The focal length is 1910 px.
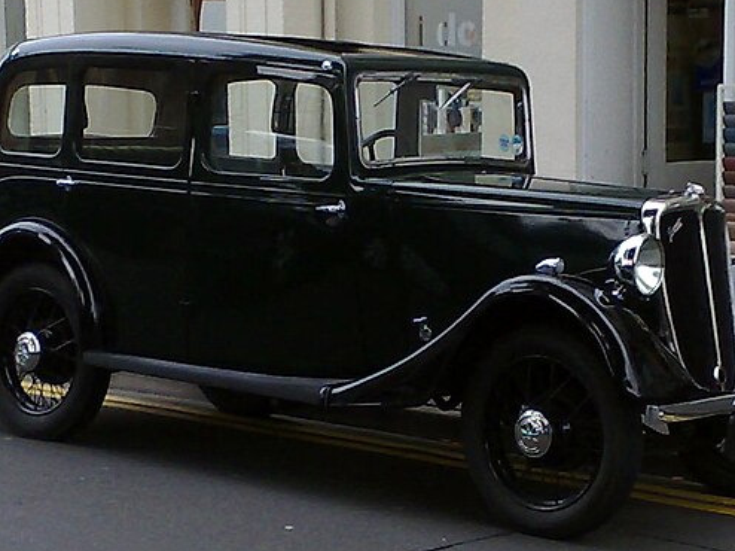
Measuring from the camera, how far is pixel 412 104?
8.23m

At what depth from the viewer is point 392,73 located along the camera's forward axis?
8184 millimetres

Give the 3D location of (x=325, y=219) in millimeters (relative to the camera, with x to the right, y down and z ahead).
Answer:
(-175, -231, 7921)

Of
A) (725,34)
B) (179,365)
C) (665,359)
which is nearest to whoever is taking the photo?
(665,359)

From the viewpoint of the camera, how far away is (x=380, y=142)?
797cm

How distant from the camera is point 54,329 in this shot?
29.6 ft

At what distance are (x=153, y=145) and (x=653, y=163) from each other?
582 centimetres

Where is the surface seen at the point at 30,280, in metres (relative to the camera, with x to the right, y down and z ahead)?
(-1.58, 0.02, 8.99)

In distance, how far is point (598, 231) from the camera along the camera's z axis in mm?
7223

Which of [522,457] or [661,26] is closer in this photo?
[522,457]

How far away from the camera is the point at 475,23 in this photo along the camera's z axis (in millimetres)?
14296

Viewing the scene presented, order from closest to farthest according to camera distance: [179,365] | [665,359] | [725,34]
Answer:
[665,359] → [179,365] → [725,34]

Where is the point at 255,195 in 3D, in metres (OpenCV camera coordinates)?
(-0.48, -0.34, 8.17)

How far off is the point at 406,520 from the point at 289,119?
180cm

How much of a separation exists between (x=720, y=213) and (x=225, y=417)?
334cm

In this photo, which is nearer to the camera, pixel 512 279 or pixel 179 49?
pixel 512 279

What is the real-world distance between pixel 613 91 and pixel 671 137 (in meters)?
0.68

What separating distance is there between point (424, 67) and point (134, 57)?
1.37 meters

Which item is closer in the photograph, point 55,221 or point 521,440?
point 521,440

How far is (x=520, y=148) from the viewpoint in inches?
345

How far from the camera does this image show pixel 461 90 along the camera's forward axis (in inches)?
338

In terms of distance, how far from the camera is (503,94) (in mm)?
8830

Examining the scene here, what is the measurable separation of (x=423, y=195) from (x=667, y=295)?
1144 millimetres
